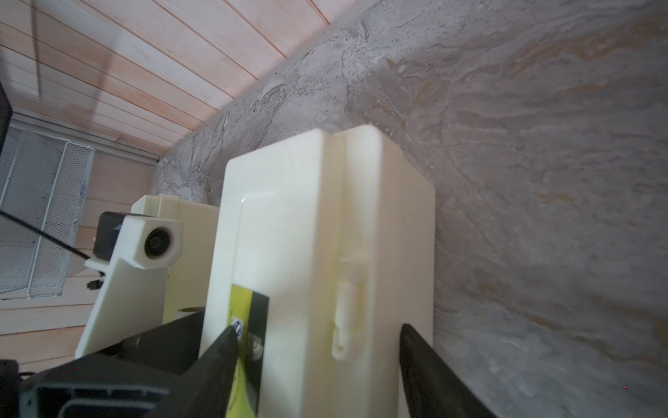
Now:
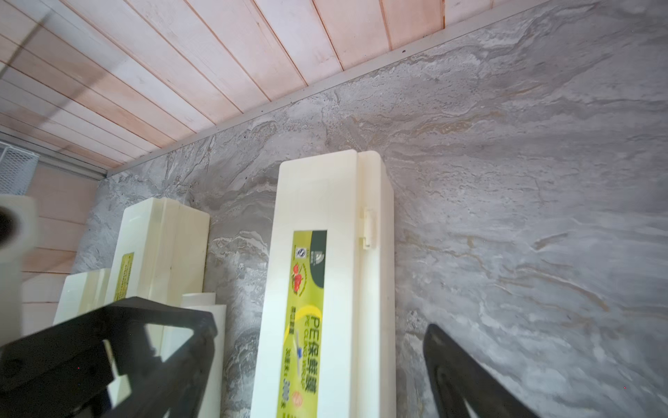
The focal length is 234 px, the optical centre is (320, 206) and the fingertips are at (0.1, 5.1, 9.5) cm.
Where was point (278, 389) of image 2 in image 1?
out of view
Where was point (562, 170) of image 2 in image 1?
out of view
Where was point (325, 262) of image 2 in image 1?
[262, 365]
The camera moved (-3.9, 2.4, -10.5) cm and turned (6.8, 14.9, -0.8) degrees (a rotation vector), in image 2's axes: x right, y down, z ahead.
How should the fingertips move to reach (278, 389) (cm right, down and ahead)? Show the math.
Match in image 1: out of view, so can't triangulate
Estimated depth ≈ 15.8 cm
Right of the camera ≈ -2.8 cm
Down from the camera ≈ 11.6 cm
Offset = (right, down, depth) - fingertips = (-2.8, 11.6, 15.8) - (0.1, 5.1, 9.5) = (-2.9, 6.5, 6.3) cm
Would the fingertips close on that exact spot? no
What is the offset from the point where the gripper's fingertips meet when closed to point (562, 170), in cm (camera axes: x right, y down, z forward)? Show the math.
Match in image 1: out of view, so can't triangulate
Estimated depth ≈ 19.2 cm
Right of the camera ≈ 19.9 cm
Down from the camera ≈ -2.7 cm
Offset = (right, down, depth) - fingertips = (19.9, -2.7, 19.2) - (0.1, 5.1, 9.5) = (19.8, -7.8, 9.7) cm
Would the fingertips close on that exact spot? no
